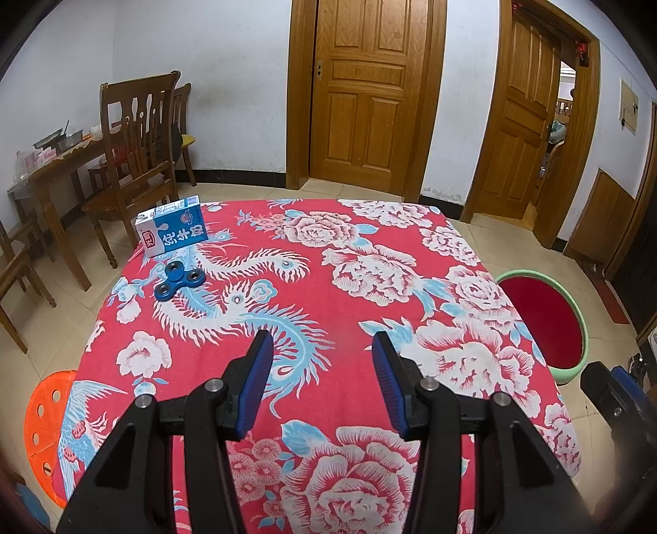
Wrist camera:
Q: The surface at (280, 398) further away than the counter @ (353, 288)? Yes or no?
A: No
Q: So how far away from us is the surface at (494, 442) in this picture (millimeters)?
A: 49 mm
Q: Report the depth value at the surface at (176, 191). Use millimeters.
A: 1076 mm
Q: Need to know the nearer one: the surface at (513, 223) or the surface at (499, 345).
A: The surface at (499, 345)
Q: What is the distance between the camera and the surface at (366, 158) (millimeters)?
A: 1808 mm
Q: The surface at (140, 369): more than 140 mm from the lens or not? Yes or no?
A: Yes
